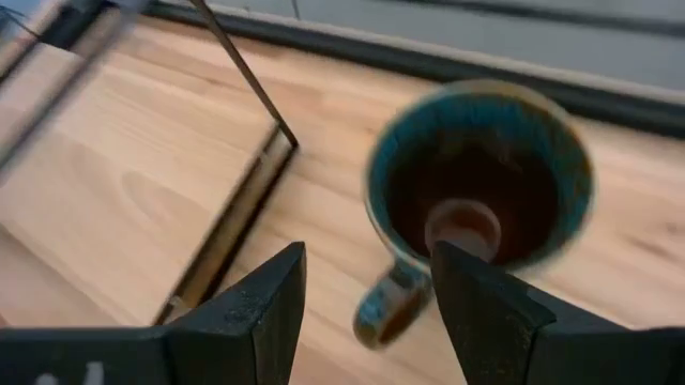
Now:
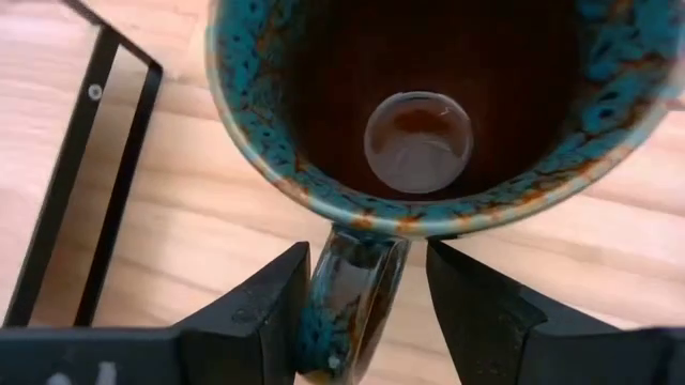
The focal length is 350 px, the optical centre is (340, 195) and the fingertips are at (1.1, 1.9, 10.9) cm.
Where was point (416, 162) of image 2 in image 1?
[464, 244]
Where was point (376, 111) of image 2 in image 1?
[436, 208]
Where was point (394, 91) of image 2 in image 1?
[449, 196]
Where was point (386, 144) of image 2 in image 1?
[442, 231]
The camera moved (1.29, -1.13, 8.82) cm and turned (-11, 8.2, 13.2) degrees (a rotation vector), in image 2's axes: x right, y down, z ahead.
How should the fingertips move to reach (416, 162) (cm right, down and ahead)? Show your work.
Match in image 1: (464, 244)
Lens distortion: small
Without the rotation = (464, 244) rotated by (11, -8.2, -13.2) degrees = (410, 154)
Parallax in y = 154 - 162 = -8 px, too small to triangulate
Estimated depth ≈ 15.0 cm
Right of the camera = (x - centre x) * depth / focal length = (416 - 340) * 15.0 / 350 = 3.3 cm
Down from the camera = (y - centre y) * depth / focal length = (162 - 195) * 15.0 / 350 = -1.4 cm
From the fingertips = (right, down, depth) - fingertips = (3.3, -1.4, 15.0) - (1.1, 1.9, 10.9) = (2.2, -3.3, 4.1) cm
Would the fingertips close on that exact spot? no
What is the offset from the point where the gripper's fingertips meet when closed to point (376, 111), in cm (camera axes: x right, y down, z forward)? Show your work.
Match in image 1: (436, 208)
Lens distortion: small
Without the rotation = (436, 208) rotated by (11, -8.2, -13.2) degrees = (378, 125)
Parallax in y = 125 - 111 = 14 px
Pixels from centre = 125 - 195 = -70 px
Depth = (focal length * move down - pixels from centre * move ahead) / parallax = (350 * (-1.13) - (-70) * 8.82) / 14 = (-395.5 - (-617.4)) / 14 = 221.9 / 14 = 15.8 cm
Right of the camera = (x - centre x) * depth / focal length = (376 - 340) * 15.8 / 350 = 1.6 cm
Down from the camera = (y - centre y) * depth / focal length = (111 - 195) * 15.8 / 350 = -3.8 cm
From the fingertips = (right, down, depth) - fingertips = (1.6, -3.8, 15.8) - (1.1, 1.9, 10.9) = (0.5, -5.7, 4.9) cm
Would the fingertips close on that exact spot? no
